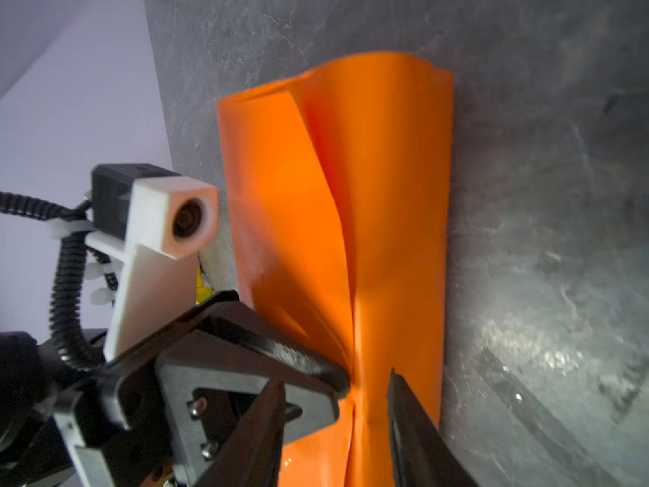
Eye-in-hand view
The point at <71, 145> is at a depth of 57.1 centimeters.
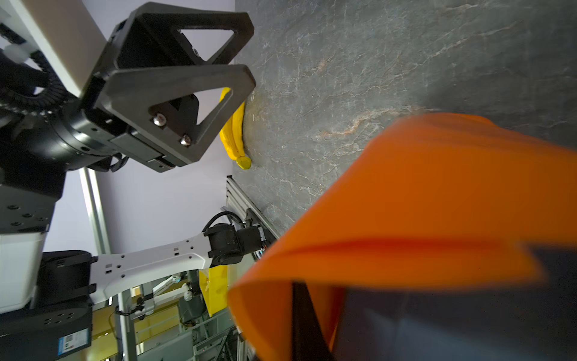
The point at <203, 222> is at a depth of 79.2 centimeters.
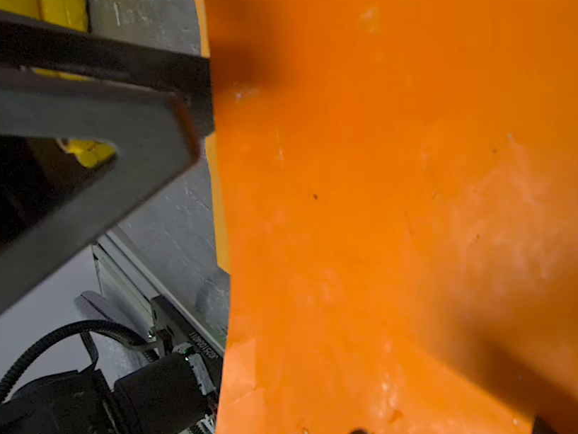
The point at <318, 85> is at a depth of 10.4 centimeters.
